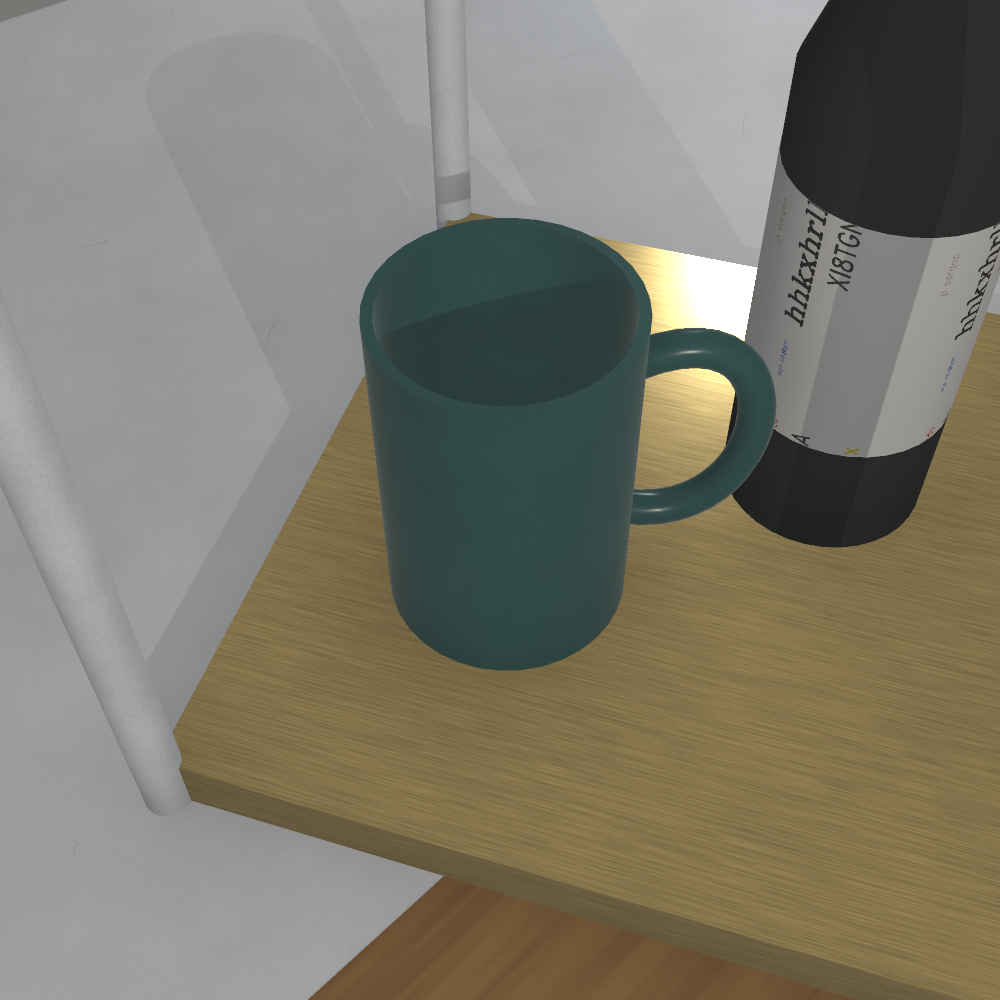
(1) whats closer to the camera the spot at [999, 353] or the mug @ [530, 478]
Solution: the mug @ [530, 478]
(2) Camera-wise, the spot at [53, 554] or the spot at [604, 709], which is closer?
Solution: the spot at [53, 554]
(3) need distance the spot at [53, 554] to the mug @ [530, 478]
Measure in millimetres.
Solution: roughly 105 millimeters
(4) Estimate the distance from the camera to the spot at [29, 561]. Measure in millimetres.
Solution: roughly 413 millimeters
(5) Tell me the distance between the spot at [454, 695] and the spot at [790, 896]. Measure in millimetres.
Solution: roughly 101 millimeters
